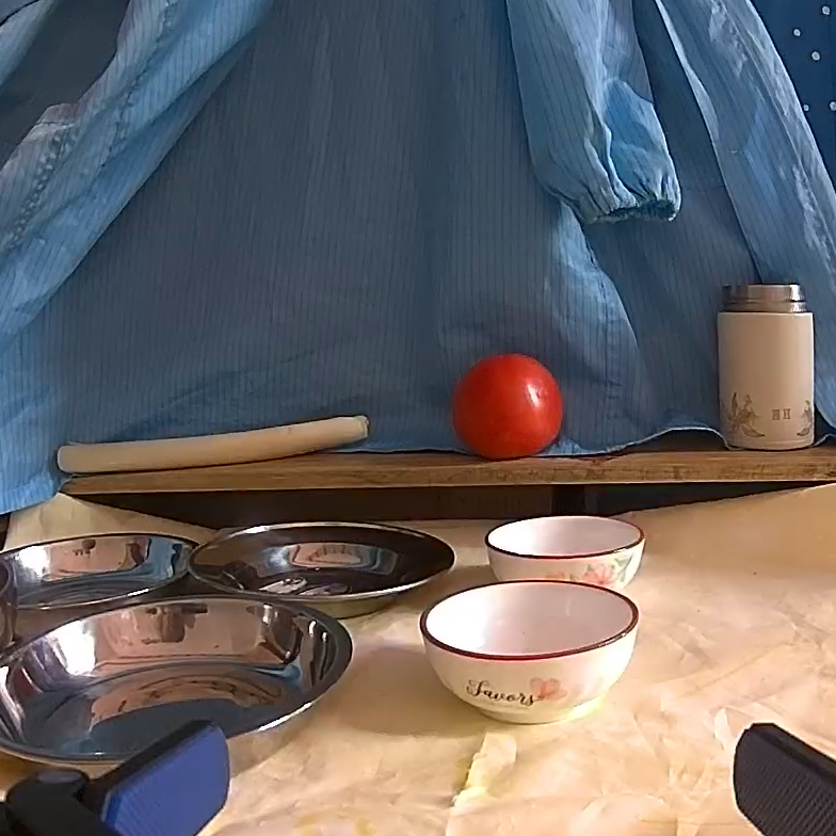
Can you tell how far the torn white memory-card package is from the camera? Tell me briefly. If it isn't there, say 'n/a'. n/a
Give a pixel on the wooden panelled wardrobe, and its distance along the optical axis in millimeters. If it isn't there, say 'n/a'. n/a
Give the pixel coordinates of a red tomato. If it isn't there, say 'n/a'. (x=507, y=406)
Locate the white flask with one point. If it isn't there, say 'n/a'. (x=766, y=369)
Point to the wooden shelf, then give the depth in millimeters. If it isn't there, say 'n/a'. (x=472, y=465), 498 millimeters
